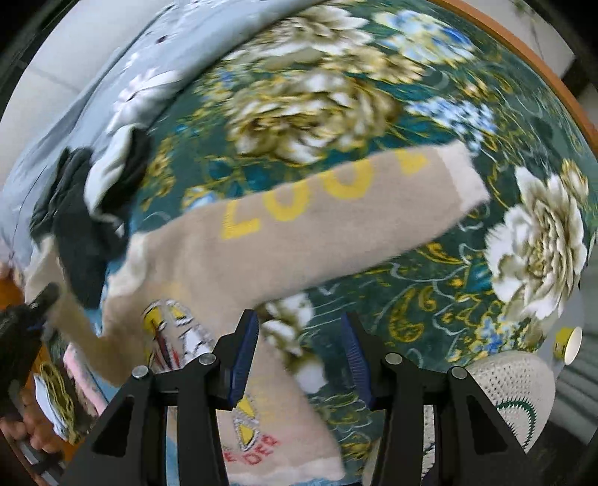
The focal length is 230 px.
[request] Locate the floral bedspread and estimate the distance from the camera (cm).
[reply] x=429, y=269, 21.2cm
[request] How far is the beige sweater seen at x=239, y=269 from the surface at x=216, y=79 (cm)? Just the number.
[reply] 34.1
[request] Which sits in front relative to the camera, the surface at x=310, y=347 or the surface at x=336, y=176?
[reply] surface at x=336, y=176
